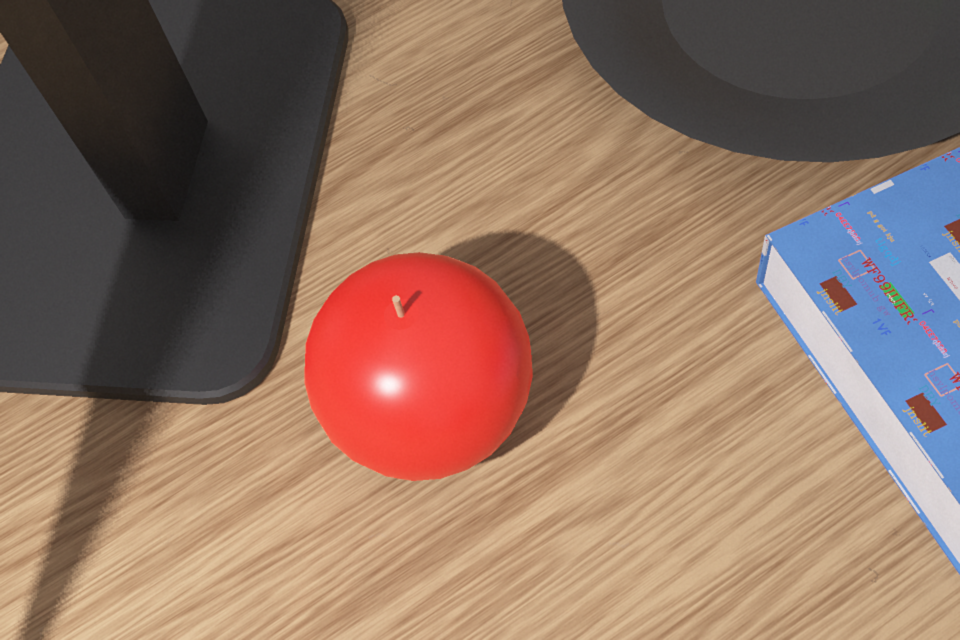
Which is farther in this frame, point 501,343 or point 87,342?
point 87,342

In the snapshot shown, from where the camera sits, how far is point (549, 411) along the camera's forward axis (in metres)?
0.440

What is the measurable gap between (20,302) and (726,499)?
301 millimetres

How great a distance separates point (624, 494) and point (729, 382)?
0.062m

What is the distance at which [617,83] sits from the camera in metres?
0.490

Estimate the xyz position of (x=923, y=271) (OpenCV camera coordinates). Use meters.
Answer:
(0.162, -0.018, 0.412)

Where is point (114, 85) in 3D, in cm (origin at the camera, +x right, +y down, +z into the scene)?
(-13.8, -8.9, 42.8)

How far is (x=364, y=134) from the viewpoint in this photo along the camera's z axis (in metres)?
0.518

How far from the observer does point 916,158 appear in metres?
0.479

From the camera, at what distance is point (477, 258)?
0.478 metres

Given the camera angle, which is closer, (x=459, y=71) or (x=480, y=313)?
(x=480, y=313)

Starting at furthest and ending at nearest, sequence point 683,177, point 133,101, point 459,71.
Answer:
point 459,71, point 683,177, point 133,101

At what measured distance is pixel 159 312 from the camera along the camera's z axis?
0.470 m

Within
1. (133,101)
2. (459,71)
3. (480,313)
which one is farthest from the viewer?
(459,71)

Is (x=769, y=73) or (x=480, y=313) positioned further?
(x=769, y=73)

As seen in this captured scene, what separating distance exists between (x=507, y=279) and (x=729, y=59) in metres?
0.148

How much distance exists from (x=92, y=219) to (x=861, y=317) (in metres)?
0.323

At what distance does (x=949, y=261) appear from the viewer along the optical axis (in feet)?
1.356

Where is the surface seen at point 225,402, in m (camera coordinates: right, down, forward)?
(-0.102, 0.033, 0.455)

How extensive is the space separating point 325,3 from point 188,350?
0.192 m

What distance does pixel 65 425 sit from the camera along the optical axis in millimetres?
460

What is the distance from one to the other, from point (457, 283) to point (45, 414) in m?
0.192

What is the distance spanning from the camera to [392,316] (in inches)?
14.94
